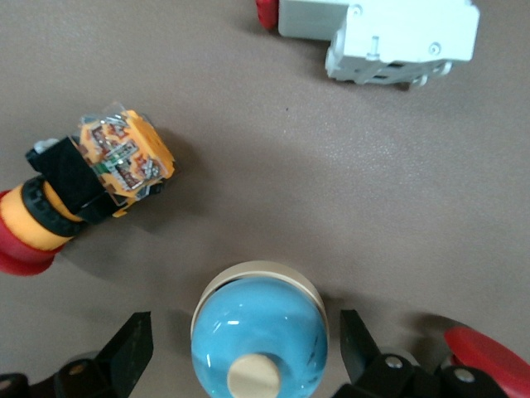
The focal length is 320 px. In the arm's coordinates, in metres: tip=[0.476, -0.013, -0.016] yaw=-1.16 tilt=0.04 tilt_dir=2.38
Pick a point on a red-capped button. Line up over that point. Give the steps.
Red-capped button: at (474, 348)
Where the gripper would land: (245, 317)
Gap right in the picture ≈ 0.097 m
Gap up in the picture ≈ 0.002 m
Picture right, in the arm's axes = (cos(yaw), sin(yaw)) = (cos(-1.16), sin(-1.16)) = (0.399, -0.917)
Picture up, in the arm's axes = (-sin(yaw), cos(yaw)) = (0.917, 0.399)
Move = gap right * picture right + gap up * picture up = 0.097 * (0.399, -0.917) + 0.002 * (0.917, 0.399) = (0.041, -0.088) m
New position = tip + move = (0.476, -0.013) + (0.041, -0.088) = (0.517, -0.101) m
Length of the move = sqrt(0.041^2 + (-0.088)^2) = 0.097 m
Lined up before moving (within 0.02 m)? 0.097 >= 0.02, so no
